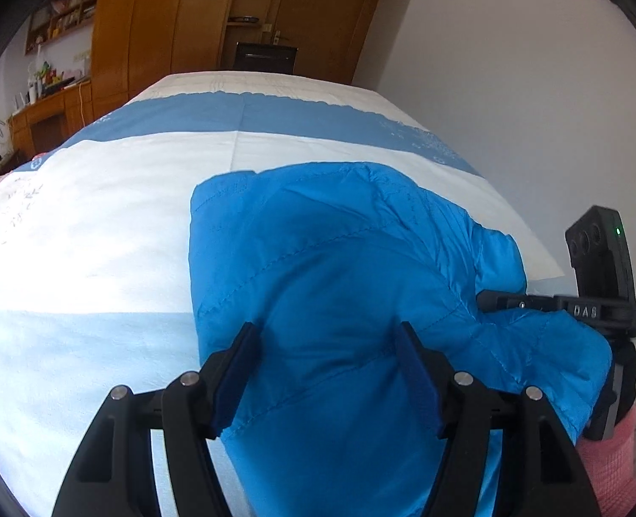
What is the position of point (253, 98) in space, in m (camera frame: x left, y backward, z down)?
(0.159, -0.548, -0.392)

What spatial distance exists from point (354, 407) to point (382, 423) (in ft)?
0.045

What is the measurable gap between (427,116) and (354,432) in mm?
1729

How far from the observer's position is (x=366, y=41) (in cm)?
186.9

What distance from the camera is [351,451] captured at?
81 mm

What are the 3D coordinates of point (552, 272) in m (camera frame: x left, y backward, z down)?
(-0.443, -0.351, 0.023)

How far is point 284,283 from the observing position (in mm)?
126

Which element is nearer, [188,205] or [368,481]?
[368,481]

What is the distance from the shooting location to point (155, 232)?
217 millimetres

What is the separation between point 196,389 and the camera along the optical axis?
0.067 meters

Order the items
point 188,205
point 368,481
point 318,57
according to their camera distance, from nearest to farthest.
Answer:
point 368,481, point 188,205, point 318,57

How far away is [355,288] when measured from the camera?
0.130 m

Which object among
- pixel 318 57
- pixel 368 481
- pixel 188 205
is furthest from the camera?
pixel 318 57

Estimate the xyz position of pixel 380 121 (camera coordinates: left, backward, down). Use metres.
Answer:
(-0.164, -0.620, -0.364)

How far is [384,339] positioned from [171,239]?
202 mm

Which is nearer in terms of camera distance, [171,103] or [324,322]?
[324,322]

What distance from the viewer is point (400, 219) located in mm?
170

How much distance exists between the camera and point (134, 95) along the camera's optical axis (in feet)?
4.263

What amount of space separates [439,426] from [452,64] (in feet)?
5.598

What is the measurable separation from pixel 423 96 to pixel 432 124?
8.95 inches

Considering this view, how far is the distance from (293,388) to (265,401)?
0.013 m

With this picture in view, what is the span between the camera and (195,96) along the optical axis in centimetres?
51.7

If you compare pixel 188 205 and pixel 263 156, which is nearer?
pixel 188 205
